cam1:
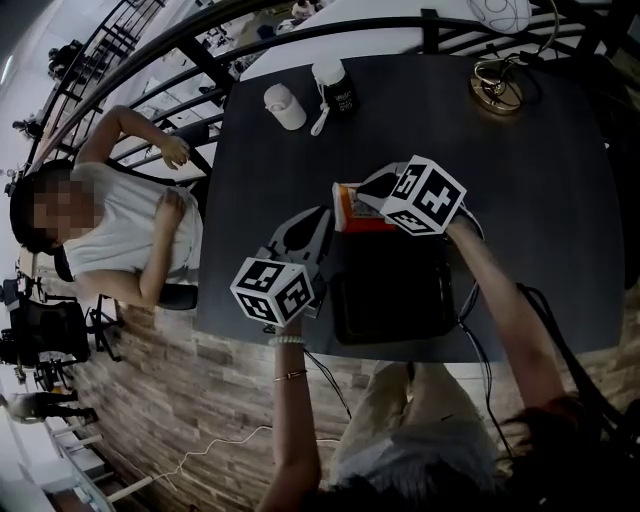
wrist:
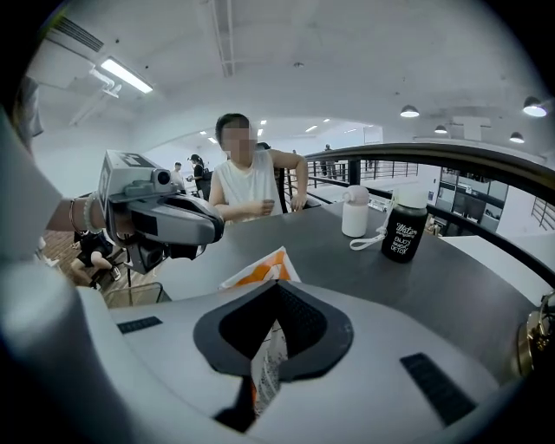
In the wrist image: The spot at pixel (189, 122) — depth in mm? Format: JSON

{"answer_mm": 2532}

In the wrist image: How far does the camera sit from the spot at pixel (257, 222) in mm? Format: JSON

{"answer_mm": 516}

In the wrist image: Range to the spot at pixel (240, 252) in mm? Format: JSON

{"answer_mm": 344}

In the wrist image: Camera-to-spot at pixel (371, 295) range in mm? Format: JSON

{"answer_mm": 175}

